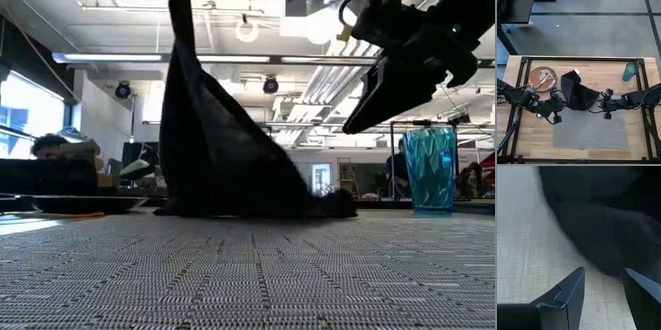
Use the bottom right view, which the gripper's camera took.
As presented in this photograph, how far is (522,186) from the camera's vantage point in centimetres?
26.3

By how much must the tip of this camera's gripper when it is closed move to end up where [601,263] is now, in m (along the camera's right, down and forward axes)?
(0.013, 0.004, 0.104)

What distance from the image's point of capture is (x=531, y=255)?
0.701 feet

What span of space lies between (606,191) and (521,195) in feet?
0.475

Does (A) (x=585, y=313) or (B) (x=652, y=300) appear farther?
(A) (x=585, y=313)

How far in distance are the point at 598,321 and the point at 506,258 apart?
0.149m

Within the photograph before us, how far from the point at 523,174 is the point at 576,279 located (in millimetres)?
264

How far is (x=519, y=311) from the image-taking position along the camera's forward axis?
1.37 inches

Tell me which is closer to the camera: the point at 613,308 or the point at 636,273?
the point at 636,273

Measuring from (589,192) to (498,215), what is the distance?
14.8cm

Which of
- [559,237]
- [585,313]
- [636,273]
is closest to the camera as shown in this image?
[636,273]

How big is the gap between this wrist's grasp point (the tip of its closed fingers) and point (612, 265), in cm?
10.7

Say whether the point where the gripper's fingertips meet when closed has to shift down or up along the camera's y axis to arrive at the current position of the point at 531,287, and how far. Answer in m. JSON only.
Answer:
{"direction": "down", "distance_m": 0.032}

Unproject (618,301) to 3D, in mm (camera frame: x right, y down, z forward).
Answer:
(55, 75, 203)

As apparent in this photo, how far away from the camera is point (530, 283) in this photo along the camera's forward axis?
0.649 ft

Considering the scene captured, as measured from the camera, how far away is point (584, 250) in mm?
219

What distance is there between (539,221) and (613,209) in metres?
0.119

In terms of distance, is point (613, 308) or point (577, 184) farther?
point (577, 184)

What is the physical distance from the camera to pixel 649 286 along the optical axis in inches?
2.78

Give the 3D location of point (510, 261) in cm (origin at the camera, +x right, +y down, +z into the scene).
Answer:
(-9.2, 1.8, 20.7)

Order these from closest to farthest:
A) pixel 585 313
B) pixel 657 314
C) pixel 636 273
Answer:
pixel 657 314 < pixel 636 273 < pixel 585 313

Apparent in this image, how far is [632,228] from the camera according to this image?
22.1cm

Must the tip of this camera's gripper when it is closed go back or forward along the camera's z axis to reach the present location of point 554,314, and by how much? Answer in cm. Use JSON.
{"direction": "back", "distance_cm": 6.5}

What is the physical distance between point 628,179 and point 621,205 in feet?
0.183

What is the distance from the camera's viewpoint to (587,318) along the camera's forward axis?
189 mm

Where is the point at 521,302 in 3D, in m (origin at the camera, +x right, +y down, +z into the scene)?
(-0.070, 0.067, 0.187)

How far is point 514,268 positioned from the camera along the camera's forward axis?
0.667 feet
